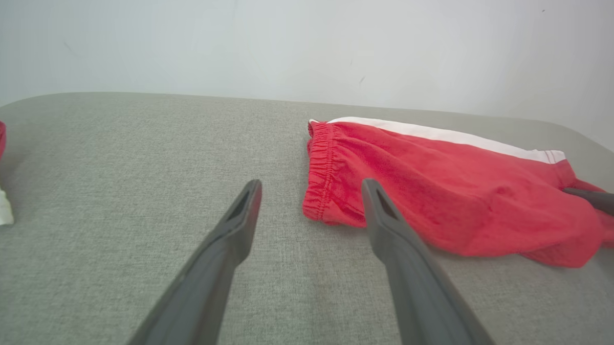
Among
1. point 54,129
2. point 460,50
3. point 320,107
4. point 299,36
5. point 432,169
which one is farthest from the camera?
point 460,50

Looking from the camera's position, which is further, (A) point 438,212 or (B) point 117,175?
(B) point 117,175

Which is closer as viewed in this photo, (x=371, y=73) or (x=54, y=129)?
(x=54, y=129)

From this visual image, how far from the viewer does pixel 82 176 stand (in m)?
0.209

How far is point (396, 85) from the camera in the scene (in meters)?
0.600

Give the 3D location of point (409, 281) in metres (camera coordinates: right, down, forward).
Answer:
(0.028, 0.030, 0.067)

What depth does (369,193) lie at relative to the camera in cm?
9.7

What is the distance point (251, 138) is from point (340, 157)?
12.2cm

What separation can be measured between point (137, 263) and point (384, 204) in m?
0.160

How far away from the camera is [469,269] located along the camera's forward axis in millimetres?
186

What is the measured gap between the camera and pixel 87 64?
1.581 feet

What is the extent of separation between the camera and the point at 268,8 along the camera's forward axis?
479mm

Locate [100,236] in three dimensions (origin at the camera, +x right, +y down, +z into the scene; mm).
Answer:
(-144, 45, 167)

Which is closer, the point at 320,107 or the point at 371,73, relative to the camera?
the point at 320,107

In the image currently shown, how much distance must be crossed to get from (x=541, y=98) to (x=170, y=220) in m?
0.938

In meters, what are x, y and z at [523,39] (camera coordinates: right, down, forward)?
(0.519, -0.322, 0.573)

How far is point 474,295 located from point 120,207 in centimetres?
27.1

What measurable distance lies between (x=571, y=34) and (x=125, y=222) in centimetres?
96.5

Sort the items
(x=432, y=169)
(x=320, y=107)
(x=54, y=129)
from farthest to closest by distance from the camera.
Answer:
(x=320, y=107) > (x=54, y=129) > (x=432, y=169)

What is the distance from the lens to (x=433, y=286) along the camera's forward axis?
0.062m

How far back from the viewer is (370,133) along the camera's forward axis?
23.3 cm

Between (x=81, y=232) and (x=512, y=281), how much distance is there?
0.320 meters

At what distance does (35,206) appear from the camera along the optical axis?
18.0 cm
